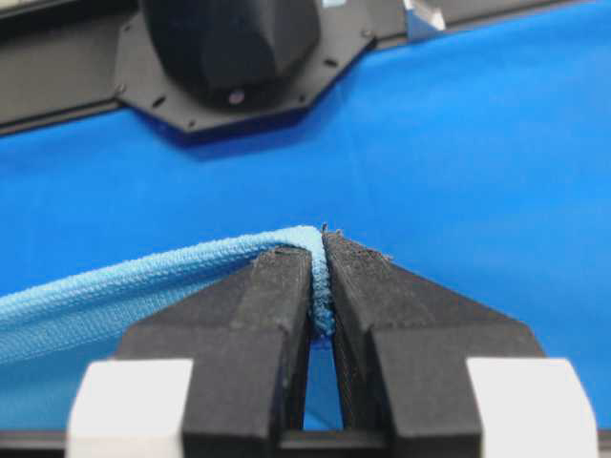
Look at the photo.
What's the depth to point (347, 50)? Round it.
43 cm

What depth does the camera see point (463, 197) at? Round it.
35 cm

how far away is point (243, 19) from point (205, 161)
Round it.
10 cm

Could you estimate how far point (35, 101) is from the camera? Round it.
47 cm

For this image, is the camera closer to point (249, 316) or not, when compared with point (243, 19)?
yes

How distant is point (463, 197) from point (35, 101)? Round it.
33 cm

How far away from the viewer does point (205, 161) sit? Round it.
41 cm

